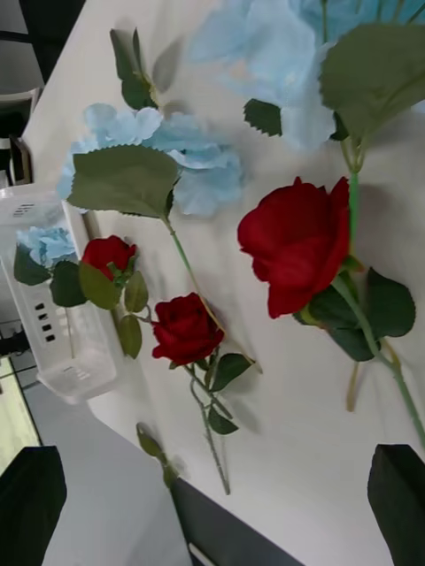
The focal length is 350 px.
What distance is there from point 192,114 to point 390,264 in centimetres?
23.0

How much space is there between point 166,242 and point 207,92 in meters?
0.18

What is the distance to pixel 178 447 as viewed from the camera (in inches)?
23.53

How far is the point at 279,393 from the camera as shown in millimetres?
358

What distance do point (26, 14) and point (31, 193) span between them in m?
2.62

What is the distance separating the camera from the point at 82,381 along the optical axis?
64.2 centimetres

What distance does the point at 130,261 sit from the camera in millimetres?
506

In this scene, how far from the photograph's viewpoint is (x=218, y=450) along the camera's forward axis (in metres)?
0.49

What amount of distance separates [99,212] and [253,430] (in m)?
0.40

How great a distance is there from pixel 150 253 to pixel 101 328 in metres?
0.20

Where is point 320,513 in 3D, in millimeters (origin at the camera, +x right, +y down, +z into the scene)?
(119, 243, 364)

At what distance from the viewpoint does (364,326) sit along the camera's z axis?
23.0cm

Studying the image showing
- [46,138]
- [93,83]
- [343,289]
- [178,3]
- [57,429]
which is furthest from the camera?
[57,429]

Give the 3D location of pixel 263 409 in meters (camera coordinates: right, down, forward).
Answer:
(0.061, 0.140, 0.385)

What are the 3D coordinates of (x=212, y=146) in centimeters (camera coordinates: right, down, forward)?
(0.4, -11.4, 28.8)

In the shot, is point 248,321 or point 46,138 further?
point 46,138

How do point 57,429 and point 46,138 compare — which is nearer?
point 46,138

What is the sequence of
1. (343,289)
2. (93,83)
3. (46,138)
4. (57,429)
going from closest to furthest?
(343,289)
(93,83)
(46,138)
(57,429)

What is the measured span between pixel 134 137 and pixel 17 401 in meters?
1.94

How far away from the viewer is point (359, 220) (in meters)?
0.24

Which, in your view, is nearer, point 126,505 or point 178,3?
point 178,3

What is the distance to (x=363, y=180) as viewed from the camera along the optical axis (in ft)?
0.76

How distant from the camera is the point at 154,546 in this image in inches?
103.85
